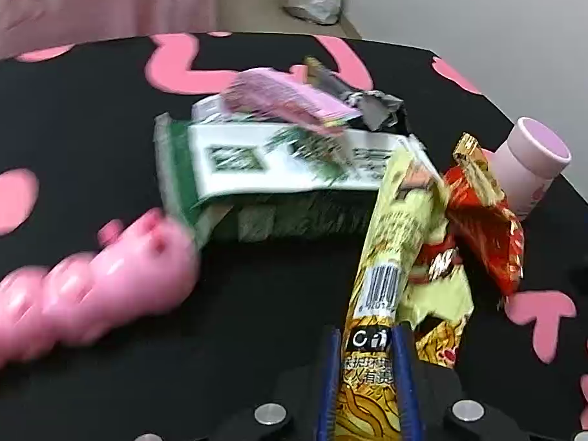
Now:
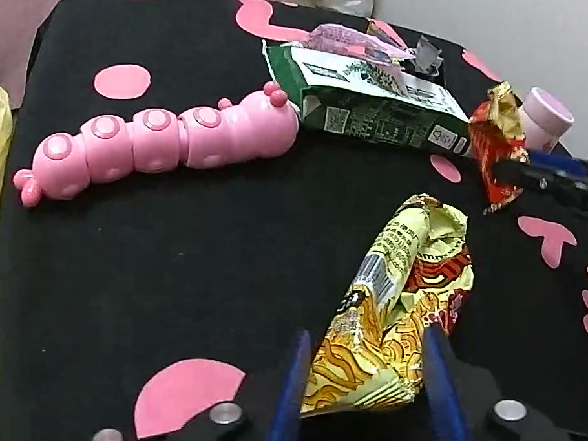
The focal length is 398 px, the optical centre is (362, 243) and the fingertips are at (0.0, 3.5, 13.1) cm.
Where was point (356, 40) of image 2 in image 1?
[282, 96]
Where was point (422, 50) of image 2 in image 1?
[368, 105]
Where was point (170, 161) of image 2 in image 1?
[45, 346]
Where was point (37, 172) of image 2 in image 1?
out of view
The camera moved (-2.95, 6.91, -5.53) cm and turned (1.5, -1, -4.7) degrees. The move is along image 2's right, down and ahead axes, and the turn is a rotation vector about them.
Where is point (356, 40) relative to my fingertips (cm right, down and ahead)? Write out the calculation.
Match in image 1: (282, 96)
Lens distortion: too large to triangulate
Estimated depth ≈ 26.1 cm
Right of the camera ≈ -0.5 cm
Down from the camera ≈ -14.7 cm
From the fingertips = (right, down, depth) - fingertips = (-0.5, -14.7, 26.1) - (0.0, 3.5, 13.1) = (-0.5, -18.2, 13.0) cm
Between the fingers? no
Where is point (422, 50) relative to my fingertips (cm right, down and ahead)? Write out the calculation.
Match in image 1: (368, 105)
Lens distortion: too large to triangulate
Estimated depth ≈ 25.1 cm
Right of the camera ≈ 4.2 cm
Down from the camera ≈ -13.4 cm
From the fingertips = (right, down, depth) - fingertips = (4.2, -13.4, 25.1) - (0.0, 3.5, 13.1) = (4.2, -16.9, 12.0) cm
Between the fingers? no
